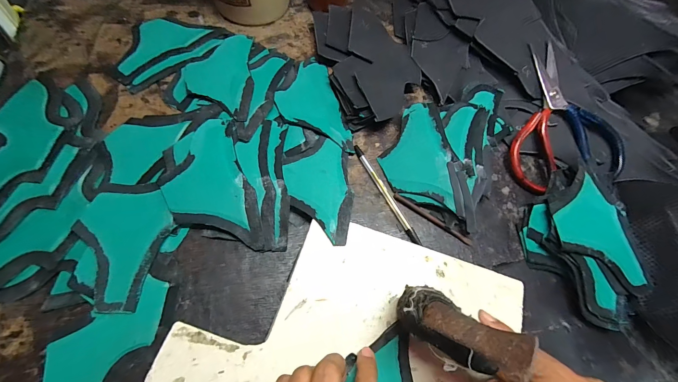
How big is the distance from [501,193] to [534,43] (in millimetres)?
203

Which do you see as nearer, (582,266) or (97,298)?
(97,298)

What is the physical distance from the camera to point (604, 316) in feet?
0.962

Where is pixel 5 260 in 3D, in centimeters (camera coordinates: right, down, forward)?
(-29.6, 6.1, 26.0)

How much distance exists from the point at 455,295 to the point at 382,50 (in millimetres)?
312

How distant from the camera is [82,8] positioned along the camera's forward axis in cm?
39.9

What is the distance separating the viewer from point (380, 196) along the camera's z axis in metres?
0.338

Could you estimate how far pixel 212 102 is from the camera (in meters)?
0.344

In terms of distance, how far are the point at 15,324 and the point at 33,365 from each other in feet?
0.135

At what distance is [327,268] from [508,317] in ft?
0.589

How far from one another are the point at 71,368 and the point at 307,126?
1.009 ft

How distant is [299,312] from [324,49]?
1.070 feet

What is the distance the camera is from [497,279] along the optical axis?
29.3 cm

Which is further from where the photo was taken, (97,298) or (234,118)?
(234,118)

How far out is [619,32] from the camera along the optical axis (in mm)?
358

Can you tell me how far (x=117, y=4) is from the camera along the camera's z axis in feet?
1.345

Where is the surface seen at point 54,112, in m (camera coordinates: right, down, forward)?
(-0.312, -0.086, 0.322)

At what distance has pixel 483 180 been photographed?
337mm

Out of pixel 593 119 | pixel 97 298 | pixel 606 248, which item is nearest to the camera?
pixel 97 298

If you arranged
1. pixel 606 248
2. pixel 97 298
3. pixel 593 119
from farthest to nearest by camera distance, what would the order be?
pixel 593 119 > pixel 606 248 > pixel 97 298

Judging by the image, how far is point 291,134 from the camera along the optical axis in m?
0.344

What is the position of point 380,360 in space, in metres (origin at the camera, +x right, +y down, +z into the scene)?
(0.035, 0.144, 0.249)

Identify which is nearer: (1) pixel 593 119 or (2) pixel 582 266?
(2) pixel 582 266
